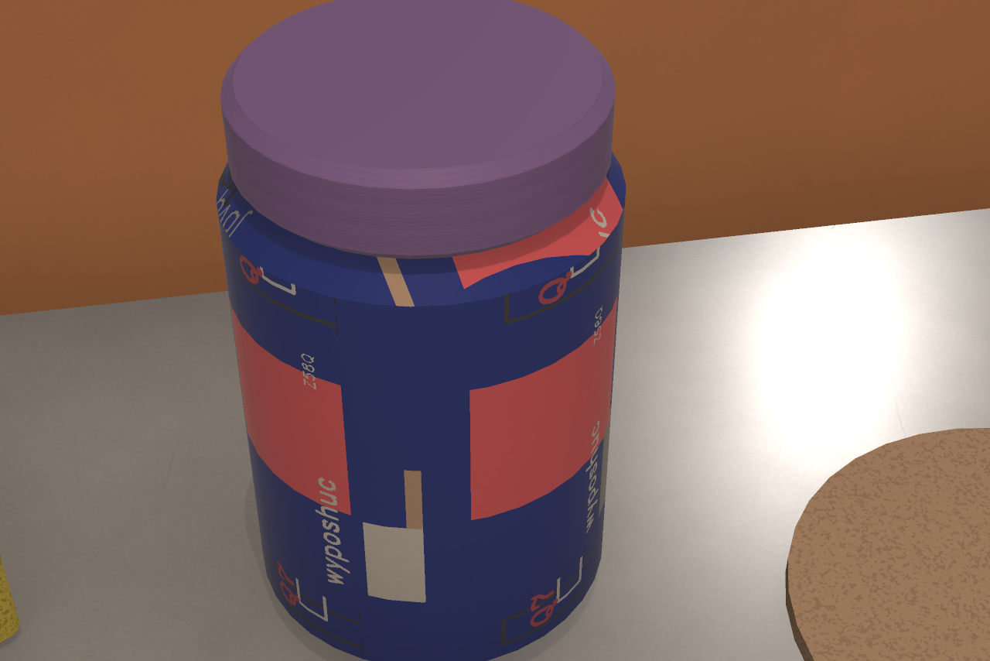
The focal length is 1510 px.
Is the jar near [425, 317] further away from the camera than pixel [614, 135]? True or false?
false
Quick one: depth of pixel [527, 470]? Measure in inches.
9.4 in
Depth of pixel [537, 176] from the viewer? Measure in inches.
8.3 in
between pixel [172, 415] and pixel [250, 271] which is further from camera
pixel [172, 415]
Is pixel [506, 441] farther from the camera than pixel [684, 33]? True or false?
false
Please estimate how far the jar near [425, 317] lies from pixel [506, 441]. Measure in inches.
1.1 in
